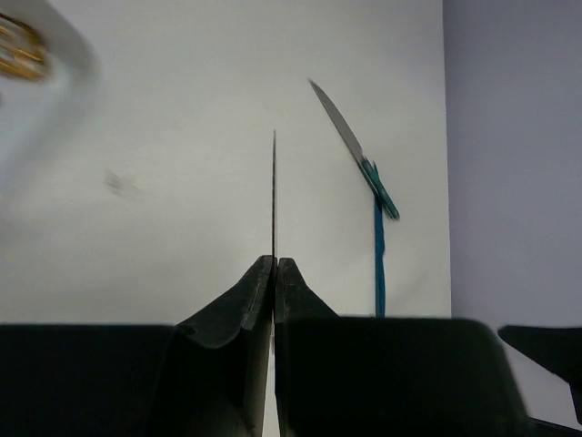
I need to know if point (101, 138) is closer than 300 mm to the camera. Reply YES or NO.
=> YES
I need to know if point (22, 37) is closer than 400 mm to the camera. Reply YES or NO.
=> YES
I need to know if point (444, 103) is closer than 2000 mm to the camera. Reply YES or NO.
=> YES
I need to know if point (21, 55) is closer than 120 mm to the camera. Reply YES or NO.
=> NO
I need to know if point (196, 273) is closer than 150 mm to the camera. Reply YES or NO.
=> NO
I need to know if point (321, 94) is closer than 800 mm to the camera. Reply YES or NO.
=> YES
